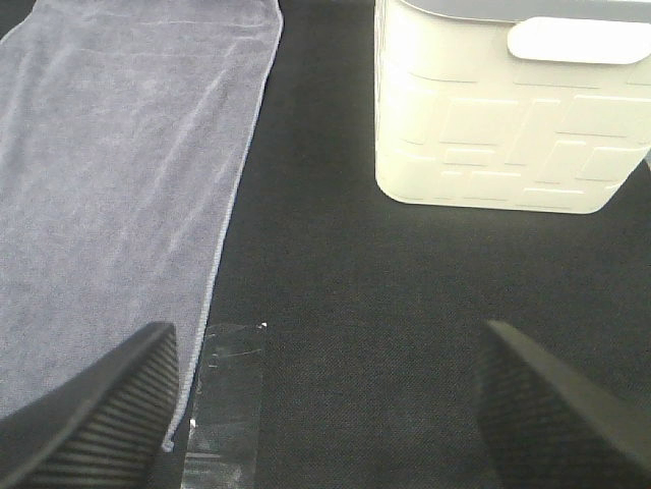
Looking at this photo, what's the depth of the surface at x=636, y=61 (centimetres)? Somewhere near 31.5 centimetres.
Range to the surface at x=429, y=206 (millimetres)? The camera is 464 millimetres from the surface at x=429, y=206.
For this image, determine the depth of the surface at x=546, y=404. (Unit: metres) It's roughly 0.088 metres from the lens.
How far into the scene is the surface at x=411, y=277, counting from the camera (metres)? 0.416 metres.
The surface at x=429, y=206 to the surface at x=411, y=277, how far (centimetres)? Just about 8.0 centimetres.
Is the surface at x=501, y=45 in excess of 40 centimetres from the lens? no
